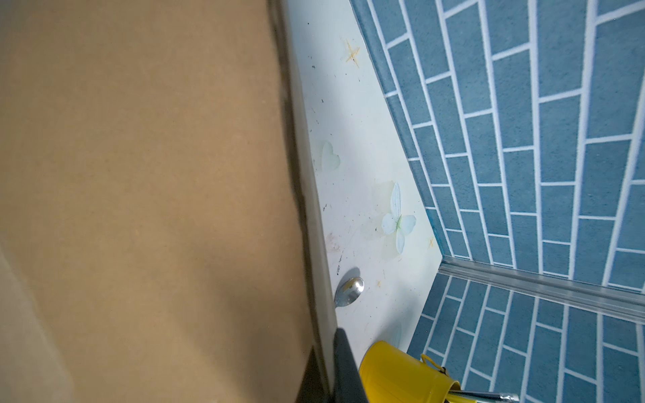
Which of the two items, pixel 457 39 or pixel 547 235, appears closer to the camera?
pixel 457 39

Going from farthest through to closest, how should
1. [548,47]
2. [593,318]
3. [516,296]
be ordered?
[516,296]
[593,318]
[548,47]

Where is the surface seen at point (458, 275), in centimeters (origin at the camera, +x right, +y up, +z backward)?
(32.7, -15.3, -57.4)

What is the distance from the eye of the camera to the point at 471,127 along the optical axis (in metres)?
0.347

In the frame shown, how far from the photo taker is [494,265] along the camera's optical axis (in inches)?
20.53

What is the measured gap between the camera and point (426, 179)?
46.2 centimetres

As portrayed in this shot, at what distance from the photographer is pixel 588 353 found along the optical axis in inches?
14.95

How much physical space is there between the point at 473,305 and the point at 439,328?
3.57 inches

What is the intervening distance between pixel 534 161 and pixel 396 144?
19.4 centimetres

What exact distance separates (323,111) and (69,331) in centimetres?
26.5

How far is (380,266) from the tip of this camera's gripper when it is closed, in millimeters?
297

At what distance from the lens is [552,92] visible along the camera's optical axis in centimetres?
26.9

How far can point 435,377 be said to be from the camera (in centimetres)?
30.6

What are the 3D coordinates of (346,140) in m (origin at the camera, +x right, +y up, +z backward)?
(0.026, 0.088, -0.306)

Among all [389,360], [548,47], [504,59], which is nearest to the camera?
[548,47]

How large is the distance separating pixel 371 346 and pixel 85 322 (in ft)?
1.158

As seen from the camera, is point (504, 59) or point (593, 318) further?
point (593, 318)

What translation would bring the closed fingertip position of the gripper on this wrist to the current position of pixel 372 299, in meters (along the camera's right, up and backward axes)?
(0.071, -0.081, -0.269)

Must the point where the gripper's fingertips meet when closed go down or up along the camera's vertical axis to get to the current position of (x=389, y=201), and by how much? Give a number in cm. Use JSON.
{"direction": "up", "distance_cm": 6.5}

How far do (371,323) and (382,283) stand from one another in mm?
62

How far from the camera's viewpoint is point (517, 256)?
1.529ft

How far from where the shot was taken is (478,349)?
45.7cm

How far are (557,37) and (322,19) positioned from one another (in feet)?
0.824

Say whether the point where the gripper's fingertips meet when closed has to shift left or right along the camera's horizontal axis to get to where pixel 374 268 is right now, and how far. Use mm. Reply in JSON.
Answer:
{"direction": "right", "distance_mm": 76}

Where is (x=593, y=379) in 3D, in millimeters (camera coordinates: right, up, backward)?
(422, -250, -359)

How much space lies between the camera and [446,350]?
1.589 ft

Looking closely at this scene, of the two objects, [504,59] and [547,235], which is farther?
[547,235]
